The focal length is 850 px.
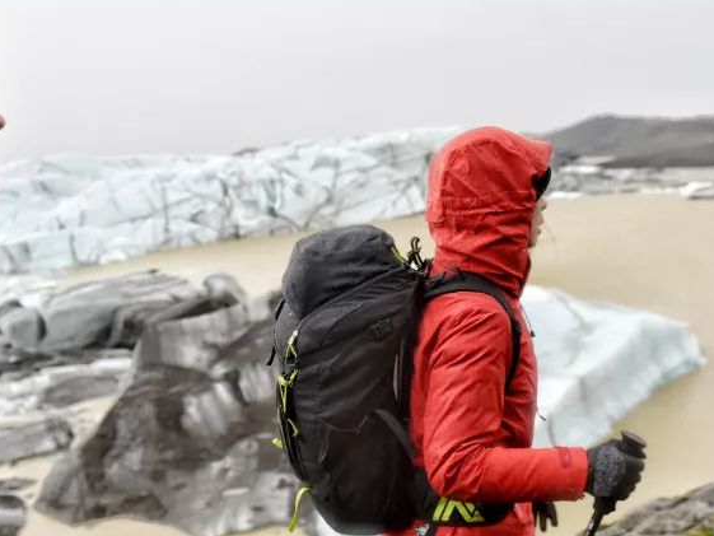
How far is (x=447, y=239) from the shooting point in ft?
6.74

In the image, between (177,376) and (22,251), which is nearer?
(177,376)

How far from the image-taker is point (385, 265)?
79.1 inches

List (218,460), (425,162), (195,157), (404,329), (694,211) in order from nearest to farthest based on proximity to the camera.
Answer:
(404,329) < (218,460) < (694,211) < (425,162) < (195,157)

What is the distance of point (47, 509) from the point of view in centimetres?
966

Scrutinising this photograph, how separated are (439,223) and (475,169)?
0.16 m

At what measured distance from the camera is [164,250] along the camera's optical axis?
26863 millimetres

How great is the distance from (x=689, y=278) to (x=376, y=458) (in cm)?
1540

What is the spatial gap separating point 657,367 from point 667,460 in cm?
172

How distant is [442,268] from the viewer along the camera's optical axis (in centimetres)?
207

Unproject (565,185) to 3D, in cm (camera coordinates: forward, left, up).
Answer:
(2768, -675, 265)

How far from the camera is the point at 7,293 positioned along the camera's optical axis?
74.0 ft

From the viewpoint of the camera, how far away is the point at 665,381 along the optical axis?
10.8 m

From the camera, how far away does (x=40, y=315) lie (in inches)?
690

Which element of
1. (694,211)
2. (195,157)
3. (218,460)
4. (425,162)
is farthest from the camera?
(195,157)

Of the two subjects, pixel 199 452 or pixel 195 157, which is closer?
pixel 199 452

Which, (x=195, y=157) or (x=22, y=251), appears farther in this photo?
(x=195, y=157)

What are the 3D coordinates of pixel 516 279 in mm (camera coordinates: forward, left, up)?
(2063, -385, -29)

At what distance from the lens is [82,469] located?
973 centimetres

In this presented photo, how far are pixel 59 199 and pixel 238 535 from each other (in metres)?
25.4

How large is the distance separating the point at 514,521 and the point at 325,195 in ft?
79.6

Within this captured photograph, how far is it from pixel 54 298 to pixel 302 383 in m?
17.3

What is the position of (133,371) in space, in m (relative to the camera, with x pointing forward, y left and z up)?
(11.12, 2.93, -1.36)
